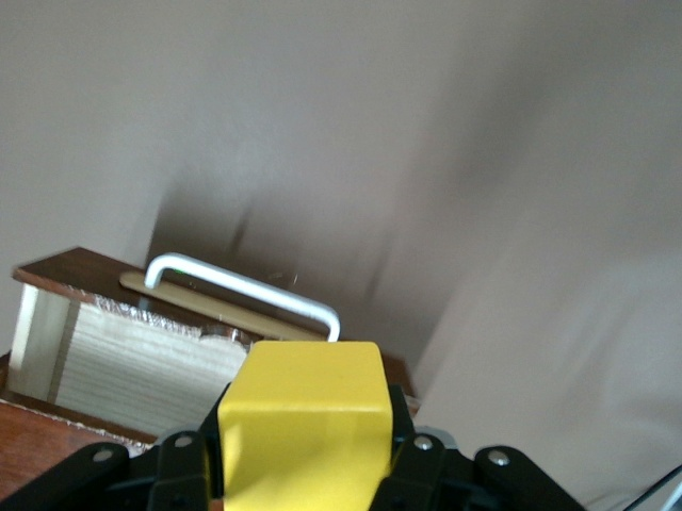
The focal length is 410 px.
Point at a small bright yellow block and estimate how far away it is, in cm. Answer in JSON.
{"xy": [306, 414], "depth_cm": 11.7}
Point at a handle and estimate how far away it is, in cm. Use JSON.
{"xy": [306, 308], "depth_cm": 35.6}
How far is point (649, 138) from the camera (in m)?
0.46
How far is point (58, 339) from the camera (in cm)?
38.4
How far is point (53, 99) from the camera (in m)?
0.44
